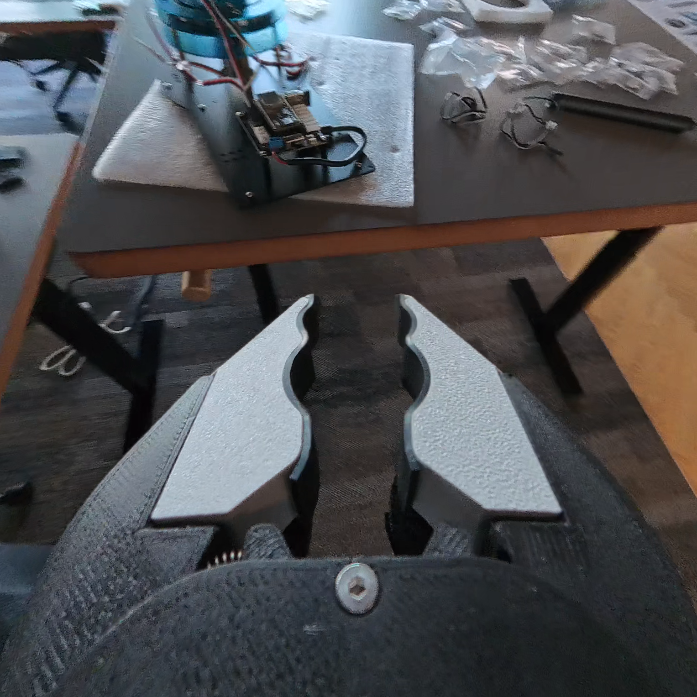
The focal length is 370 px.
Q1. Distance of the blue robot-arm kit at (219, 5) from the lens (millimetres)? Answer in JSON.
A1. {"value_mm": 315}

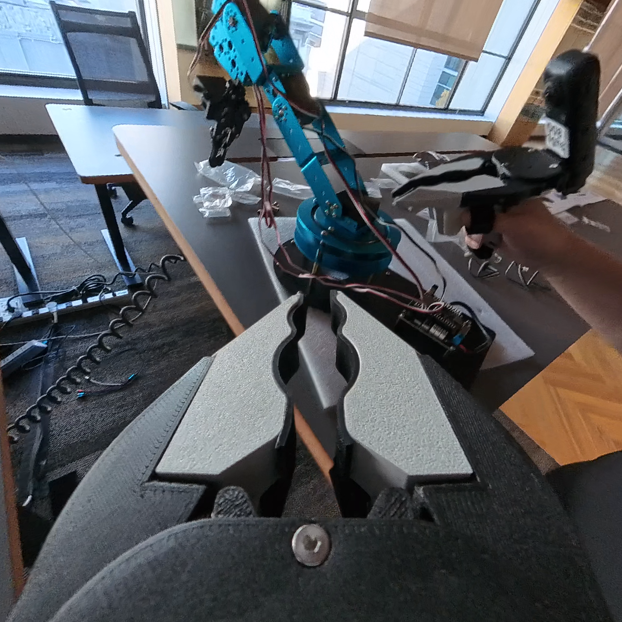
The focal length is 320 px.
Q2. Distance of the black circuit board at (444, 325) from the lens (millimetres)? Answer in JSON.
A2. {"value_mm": 330}

